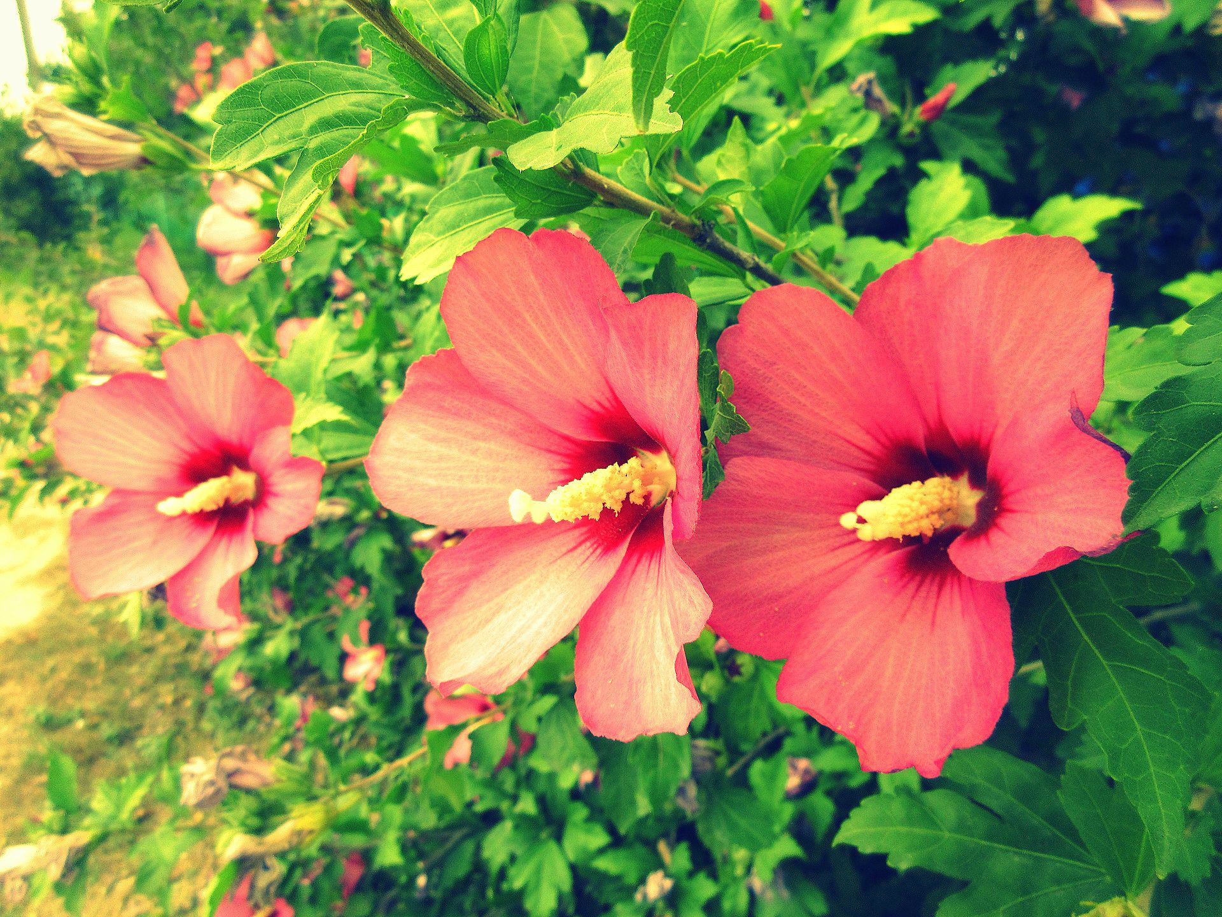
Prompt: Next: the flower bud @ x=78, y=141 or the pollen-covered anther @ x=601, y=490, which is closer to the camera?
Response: The pollen-covered anther.

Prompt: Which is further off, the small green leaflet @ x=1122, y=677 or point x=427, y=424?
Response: Point x=427, y=424.

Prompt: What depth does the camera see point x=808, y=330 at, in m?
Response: 0.16 m.

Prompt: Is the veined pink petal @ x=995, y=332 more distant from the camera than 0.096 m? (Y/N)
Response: Y.

